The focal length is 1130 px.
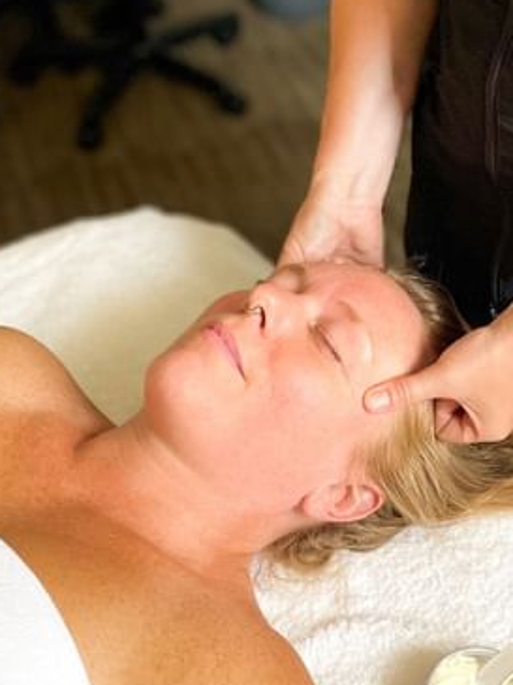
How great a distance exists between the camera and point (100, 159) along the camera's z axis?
287cm

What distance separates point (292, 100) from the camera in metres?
3.05

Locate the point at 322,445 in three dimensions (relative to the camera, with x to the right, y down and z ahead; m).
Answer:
(0.07, 0.11, 1.17)

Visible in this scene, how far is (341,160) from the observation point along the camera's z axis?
4.12 feet

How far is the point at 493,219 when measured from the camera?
1123 mm

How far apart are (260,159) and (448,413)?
1.81 m

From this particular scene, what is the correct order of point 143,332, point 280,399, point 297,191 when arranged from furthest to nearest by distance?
point 297,191 → point 143,332 → point 280,399

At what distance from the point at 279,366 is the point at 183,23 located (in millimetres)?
2393

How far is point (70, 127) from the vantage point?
2981 millimetres

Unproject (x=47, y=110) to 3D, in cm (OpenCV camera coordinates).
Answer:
(-55, -62, 304)

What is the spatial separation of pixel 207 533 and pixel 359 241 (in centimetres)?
37

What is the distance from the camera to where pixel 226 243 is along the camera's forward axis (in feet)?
5.37

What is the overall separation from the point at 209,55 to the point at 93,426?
7.04 feet

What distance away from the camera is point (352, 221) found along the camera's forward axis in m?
1.29

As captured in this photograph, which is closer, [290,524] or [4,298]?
[290,524]

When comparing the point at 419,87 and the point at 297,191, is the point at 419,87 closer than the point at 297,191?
Yes

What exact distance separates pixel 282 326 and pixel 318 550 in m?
0.28

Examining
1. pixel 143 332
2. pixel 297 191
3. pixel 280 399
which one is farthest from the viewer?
pixel 297 191

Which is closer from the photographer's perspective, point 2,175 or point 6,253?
point 6,253

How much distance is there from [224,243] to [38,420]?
1.61ft

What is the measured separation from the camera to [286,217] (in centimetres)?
268

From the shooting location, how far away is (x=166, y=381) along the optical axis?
1.14m

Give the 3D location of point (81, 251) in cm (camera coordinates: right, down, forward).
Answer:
(-25, -13, 160)
